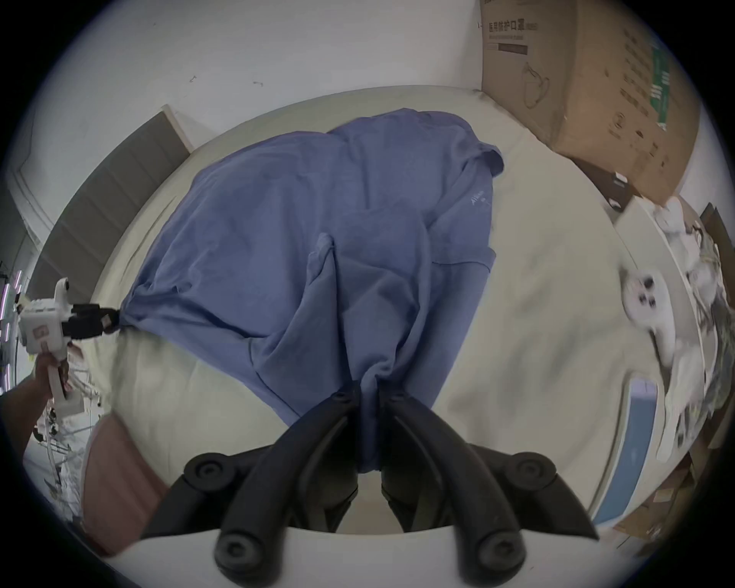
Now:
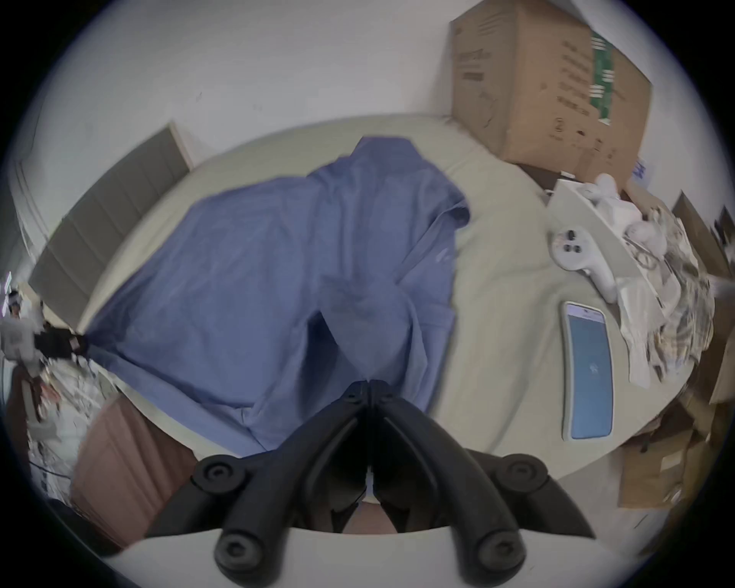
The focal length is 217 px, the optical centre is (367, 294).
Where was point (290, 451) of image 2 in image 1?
on the gripper
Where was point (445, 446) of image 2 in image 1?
on the gripper
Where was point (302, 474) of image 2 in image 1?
on the gripper
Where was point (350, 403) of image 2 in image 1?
on the gripper
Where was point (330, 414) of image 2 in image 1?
on the gripper
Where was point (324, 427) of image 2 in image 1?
on the gripper
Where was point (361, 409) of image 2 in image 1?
on the gripper
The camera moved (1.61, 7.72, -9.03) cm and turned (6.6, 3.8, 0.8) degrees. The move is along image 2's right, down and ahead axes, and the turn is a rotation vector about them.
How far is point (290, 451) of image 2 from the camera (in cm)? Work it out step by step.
Match in image 1: it moves with the camera, so can't triangulate
Depth ~ 5.4 cm
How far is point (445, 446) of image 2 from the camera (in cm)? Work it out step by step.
Match in image 1: it moves with the camera, so can't triangulate
Depth ~ 5.5 cm
